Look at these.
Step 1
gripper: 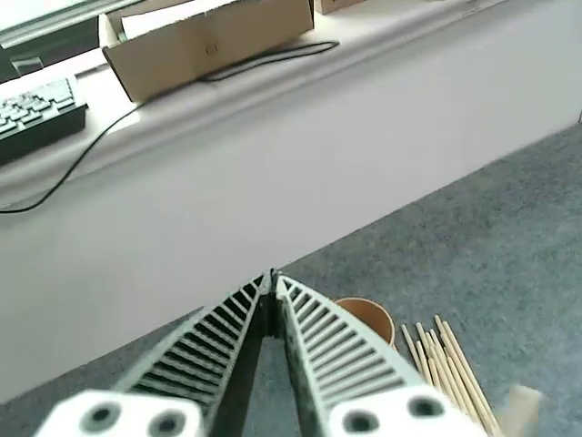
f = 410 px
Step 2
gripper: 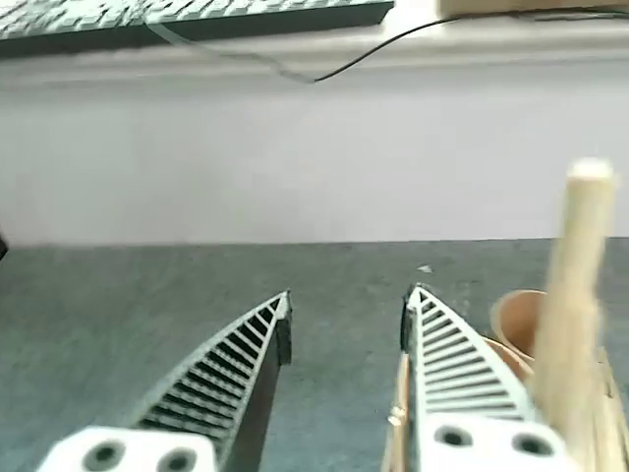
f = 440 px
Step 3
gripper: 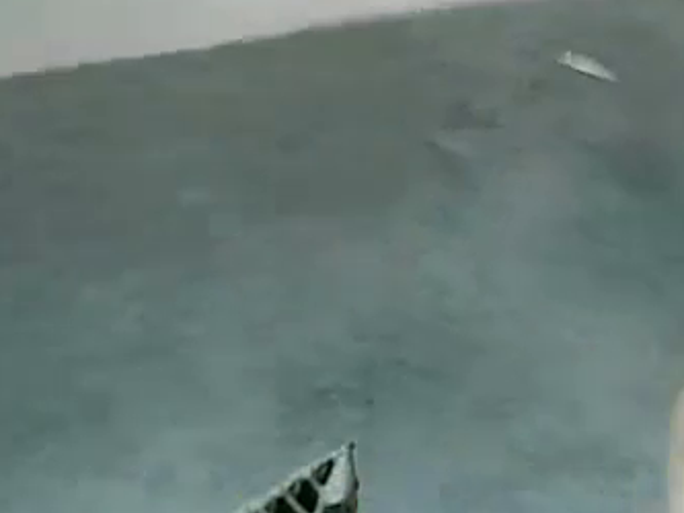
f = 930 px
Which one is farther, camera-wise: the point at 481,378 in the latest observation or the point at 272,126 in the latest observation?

the point at 272,126 in the latest observation

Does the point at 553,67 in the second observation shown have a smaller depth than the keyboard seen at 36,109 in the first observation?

no

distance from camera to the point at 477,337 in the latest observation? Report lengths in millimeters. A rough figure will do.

roughly 386 mm

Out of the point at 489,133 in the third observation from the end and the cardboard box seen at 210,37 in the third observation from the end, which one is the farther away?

the point at 489,133 in the third observation from the end

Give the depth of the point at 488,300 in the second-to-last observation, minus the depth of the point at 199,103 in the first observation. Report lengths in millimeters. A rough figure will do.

128 mm

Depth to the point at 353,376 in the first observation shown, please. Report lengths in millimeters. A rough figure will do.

roughly 86 mm

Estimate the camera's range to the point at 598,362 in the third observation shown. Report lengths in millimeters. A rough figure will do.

roughly 370 mm

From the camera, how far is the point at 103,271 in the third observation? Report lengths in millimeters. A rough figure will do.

roughly 439 mm

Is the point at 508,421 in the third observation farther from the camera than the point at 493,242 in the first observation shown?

no

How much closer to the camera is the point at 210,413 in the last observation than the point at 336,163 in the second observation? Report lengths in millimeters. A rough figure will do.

132 mm

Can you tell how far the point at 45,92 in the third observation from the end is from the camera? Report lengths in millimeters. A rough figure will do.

roughly 390 mm

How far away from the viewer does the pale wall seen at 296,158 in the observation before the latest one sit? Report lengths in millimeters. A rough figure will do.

roughly 522 mm

